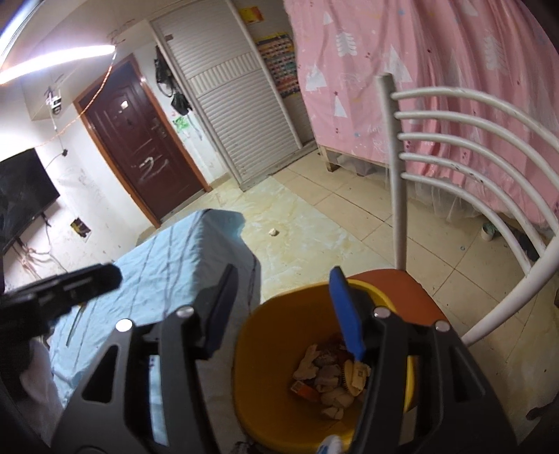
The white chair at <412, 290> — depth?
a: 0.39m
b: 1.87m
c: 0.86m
a
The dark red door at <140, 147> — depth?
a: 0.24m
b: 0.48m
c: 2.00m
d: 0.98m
c
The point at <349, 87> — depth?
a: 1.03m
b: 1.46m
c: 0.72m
a
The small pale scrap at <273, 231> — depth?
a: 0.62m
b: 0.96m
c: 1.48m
c
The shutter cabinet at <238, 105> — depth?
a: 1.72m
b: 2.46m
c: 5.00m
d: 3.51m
a
